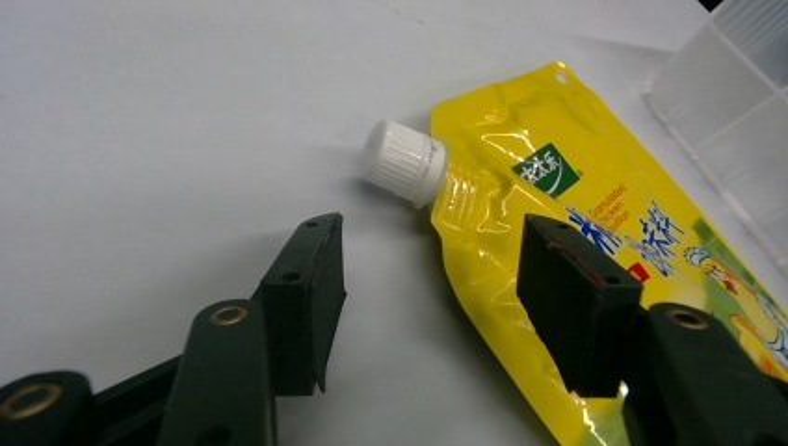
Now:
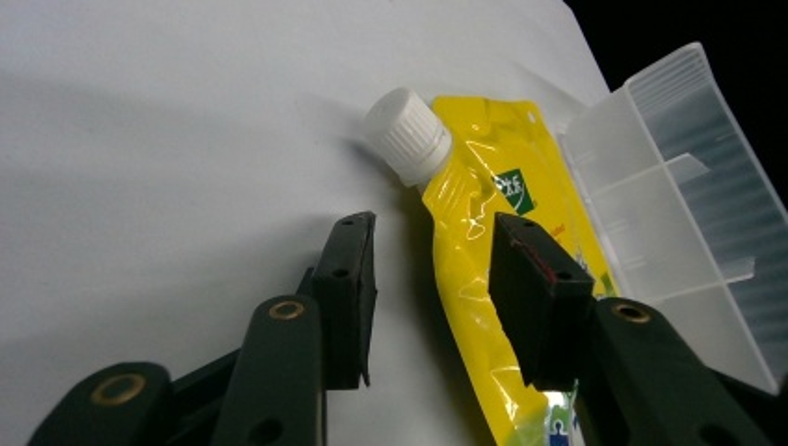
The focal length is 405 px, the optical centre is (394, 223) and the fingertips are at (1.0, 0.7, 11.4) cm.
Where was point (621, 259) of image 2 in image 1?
[752, 213]
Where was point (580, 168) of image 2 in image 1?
[676, 123]
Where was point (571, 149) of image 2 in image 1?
[660, 106]
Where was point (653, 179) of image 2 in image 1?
[772, 112]
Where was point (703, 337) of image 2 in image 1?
out of view
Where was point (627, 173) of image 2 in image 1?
[737, 114]
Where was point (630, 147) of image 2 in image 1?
[734, 84]
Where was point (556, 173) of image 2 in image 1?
[605, 130]
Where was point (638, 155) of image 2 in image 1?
[745, 89]
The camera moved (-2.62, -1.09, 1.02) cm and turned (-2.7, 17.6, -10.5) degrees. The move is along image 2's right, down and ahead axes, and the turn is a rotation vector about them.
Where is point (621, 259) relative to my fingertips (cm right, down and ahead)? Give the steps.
In image 1: (752, 213)
Lens distortion: small
With the camera's turn undone = (752, 213) rotated by (2.7, -17.6, 10.5) degrees = (572, 241)
Shift in x = 572 - 621 = -49 px
Pixels from centre = 572 - 394 = 178 px
Depth = (focal length × move right - pixels from centre × move ahead) / shift = (405 × (-2.62) - 178 × 1.02) / (-49) = (-1061.1 - 181.56) / (-49) = -1242.66 / (-49) = 25.4 cm
Right of the camera = (x - centre x) × depth / focal length = (621 - 394) × 25.4 / 405 = 14.2 cm
Down from the camera = (y - centre y) × depth / focal length = (259 - 223) × 25.4 / 405 = 2.3 cm
From the fingertips = (right, down, depth) - fingertips = (14.2, 2.3, 25.4) - (1.0, 0.7, 11.4) = (13.2, 1.6, 14.0) cm
Would closing now pinch that exact spot? no
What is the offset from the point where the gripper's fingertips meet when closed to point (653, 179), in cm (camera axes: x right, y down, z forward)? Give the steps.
In image 1: (772, 112)
Lens distortion: small
With the camera's turn undone = (772, 112) rotated by (2.7, -17.6, 10.5) degrees = (601, 163)
Shift in x = 601 - 653 = -52 px
Pixels from centre = 601 - 394 = 207 px
Depth = (focal length × move right - pixels from centre × move ahead) / shift = (405 × (-2.62) - 207 × 1.02) / (-52) = (-1061.1 - 211.14) / (-52) = -1272.24 / (-52) = 24.5 cm
Right of the camera ≈ 15.9 cm
Down from the camera ≈ -2.7 cm
From the fingertips = (right, down, depth) - fingertips = (15.9, -2.7, 24.5) - (1.0, 0.7, 11.4) = (14.9, -3.4, 13.1) cm
Would closing now pinch that exact spot? no
